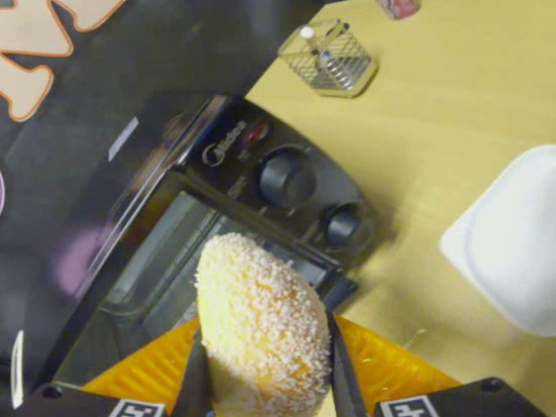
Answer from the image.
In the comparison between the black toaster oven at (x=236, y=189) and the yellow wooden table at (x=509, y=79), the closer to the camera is the black toaster oven.
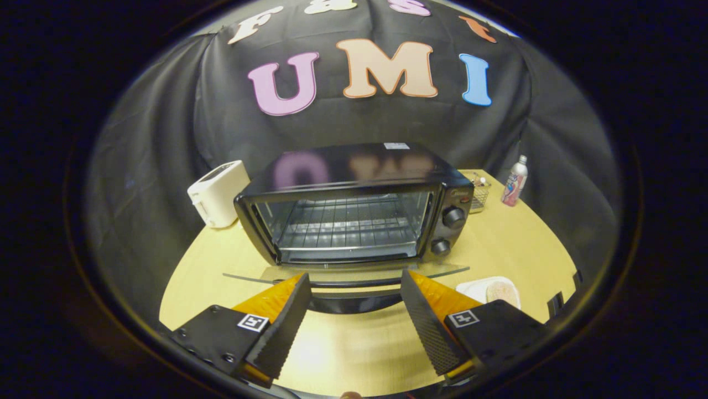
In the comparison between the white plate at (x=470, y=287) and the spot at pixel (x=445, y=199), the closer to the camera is the spot at pixel (x=445, y=199).
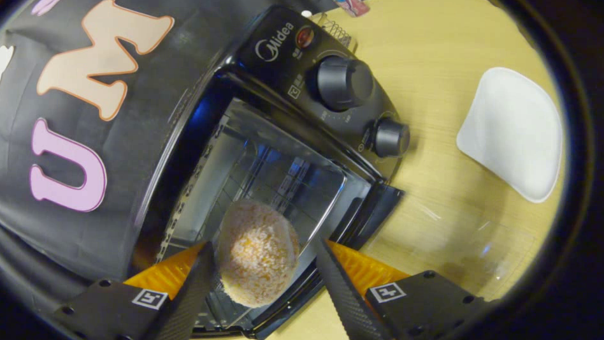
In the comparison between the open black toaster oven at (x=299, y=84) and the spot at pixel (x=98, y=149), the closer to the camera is the open black toaster oven at (x=299, y=84).
